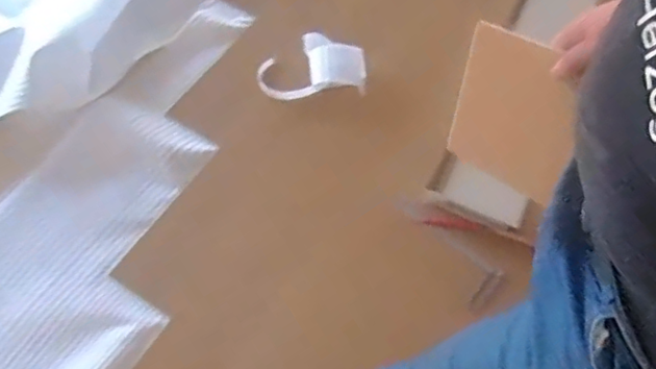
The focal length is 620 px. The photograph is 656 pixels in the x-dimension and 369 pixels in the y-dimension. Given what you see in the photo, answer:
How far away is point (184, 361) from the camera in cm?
140.4

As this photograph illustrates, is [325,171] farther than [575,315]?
Yes

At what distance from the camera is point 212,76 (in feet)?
5.508

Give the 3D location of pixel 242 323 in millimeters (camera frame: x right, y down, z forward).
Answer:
(-206, 333, 1474)

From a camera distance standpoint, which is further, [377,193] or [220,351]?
[377,193]

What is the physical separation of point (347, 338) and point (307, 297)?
138 millimetres

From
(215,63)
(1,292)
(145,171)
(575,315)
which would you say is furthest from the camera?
(215,63)

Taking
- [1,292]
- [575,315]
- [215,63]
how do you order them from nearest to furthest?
[575,315]
[1,292]
[215,63]

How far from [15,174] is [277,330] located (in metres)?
0.811

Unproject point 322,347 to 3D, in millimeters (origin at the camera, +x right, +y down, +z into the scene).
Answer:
(-14, 392, 1482)

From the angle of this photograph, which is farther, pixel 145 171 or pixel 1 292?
pixel 145 171

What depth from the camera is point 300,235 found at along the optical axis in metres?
1.570

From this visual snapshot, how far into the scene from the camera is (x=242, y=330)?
57.79 inches

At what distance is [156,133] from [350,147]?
498mm

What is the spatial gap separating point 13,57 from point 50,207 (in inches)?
20.14

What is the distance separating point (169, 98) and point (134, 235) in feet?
1.268

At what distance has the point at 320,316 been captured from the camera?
1515mm

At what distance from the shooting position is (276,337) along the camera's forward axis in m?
1.481

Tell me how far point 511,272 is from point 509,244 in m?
0.067

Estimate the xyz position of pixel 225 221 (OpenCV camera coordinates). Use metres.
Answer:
(-0.255, 0.092, 1.532)

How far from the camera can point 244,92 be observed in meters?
1.664

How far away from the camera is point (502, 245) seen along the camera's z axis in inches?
56.44

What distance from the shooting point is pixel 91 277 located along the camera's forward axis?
138.3cm
